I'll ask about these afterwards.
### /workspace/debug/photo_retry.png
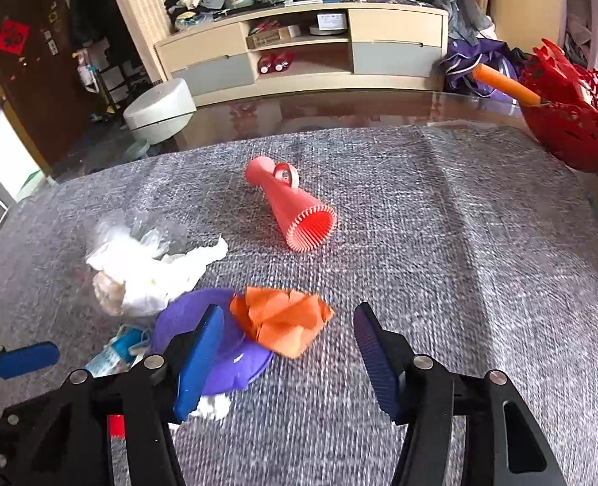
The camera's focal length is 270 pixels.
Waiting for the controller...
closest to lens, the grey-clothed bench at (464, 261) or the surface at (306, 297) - the surface at (306, 297)
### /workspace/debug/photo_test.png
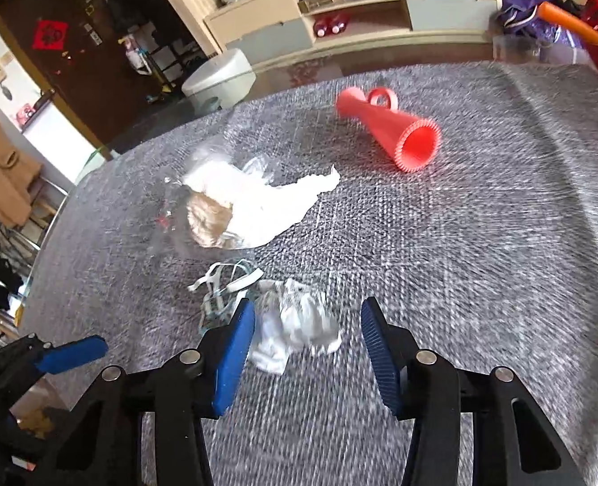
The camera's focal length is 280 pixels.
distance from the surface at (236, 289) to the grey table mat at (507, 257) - 150 mm
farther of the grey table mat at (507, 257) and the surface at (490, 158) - the surface at (490, 158)
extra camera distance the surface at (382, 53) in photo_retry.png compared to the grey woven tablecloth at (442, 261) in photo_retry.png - 871 mm
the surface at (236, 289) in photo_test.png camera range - 143 mm
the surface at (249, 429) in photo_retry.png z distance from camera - 126 mm
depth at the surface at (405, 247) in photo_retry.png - 184 mm
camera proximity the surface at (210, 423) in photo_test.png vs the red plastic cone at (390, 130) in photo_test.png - the surface at (210, 423) in photo_test.png
